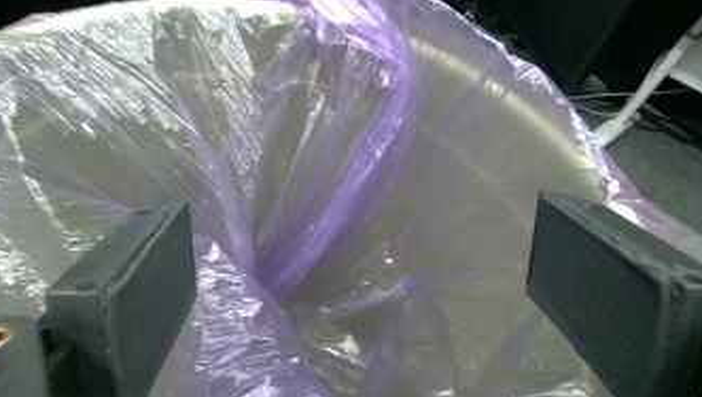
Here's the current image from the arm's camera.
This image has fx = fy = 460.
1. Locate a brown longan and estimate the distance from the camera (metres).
not found
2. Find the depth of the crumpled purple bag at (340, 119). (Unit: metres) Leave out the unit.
0.177
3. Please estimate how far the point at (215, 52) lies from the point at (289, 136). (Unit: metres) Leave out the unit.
0.042
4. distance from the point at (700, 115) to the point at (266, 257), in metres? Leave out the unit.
2.050
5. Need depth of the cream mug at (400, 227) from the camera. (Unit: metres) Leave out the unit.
not in the image
